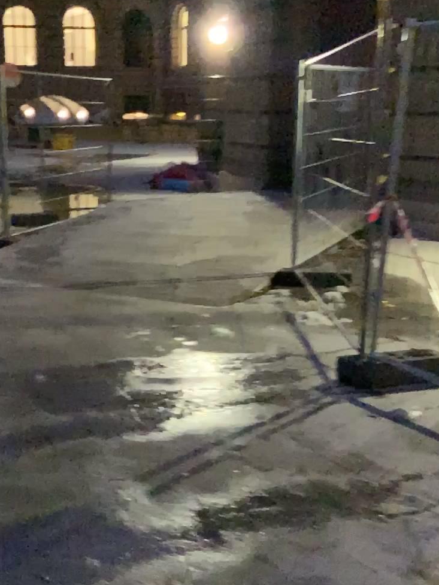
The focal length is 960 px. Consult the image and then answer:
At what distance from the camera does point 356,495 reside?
3832 millimetres

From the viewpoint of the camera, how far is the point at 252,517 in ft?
11.7

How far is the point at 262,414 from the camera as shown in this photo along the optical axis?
4.77 metres

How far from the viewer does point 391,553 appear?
333 centimetres

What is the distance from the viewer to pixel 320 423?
4.67 metres

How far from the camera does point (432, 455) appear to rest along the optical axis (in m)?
4.31

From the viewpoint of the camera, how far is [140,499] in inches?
146

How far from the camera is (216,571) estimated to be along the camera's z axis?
3.14 metres
